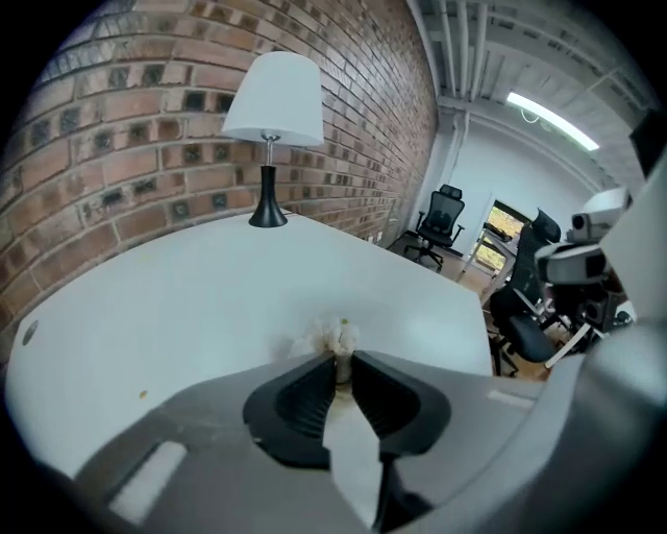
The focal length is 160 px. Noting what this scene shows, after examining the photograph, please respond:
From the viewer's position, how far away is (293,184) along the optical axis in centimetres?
49.1

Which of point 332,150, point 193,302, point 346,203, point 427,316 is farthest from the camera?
point 346,203

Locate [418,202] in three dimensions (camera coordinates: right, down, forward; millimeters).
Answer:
(1489, -1268, 2592)

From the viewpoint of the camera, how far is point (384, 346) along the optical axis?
15.1cm

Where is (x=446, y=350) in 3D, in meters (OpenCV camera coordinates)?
(0.128, 0.094, 0.153)

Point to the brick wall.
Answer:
(125, 114)

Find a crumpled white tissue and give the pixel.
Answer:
(331, 339)

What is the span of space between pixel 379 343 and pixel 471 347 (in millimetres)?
134

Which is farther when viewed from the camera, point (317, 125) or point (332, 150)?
point (332, 150)

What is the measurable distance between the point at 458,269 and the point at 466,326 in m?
2.665

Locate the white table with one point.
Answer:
(188, 304)

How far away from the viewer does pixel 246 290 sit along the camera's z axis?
0.588ft

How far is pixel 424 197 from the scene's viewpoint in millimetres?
2490

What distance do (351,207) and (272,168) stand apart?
0.640 metres

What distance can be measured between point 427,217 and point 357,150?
74.59 inches

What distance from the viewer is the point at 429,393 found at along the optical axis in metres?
0.048

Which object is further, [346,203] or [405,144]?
[405,144]

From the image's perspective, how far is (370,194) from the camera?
1006 millimetres

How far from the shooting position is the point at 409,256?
218.0 centimetres

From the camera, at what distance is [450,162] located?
78.36 inches

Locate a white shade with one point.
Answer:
[274,125]
